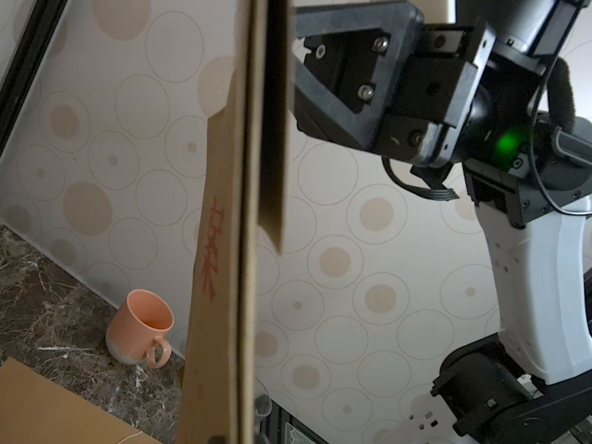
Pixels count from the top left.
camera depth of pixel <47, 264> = 629mm
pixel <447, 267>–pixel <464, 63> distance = 595mm
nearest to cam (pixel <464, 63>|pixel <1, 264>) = Pixel <464, 63>
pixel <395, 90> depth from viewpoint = 206mm
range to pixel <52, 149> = 667mm
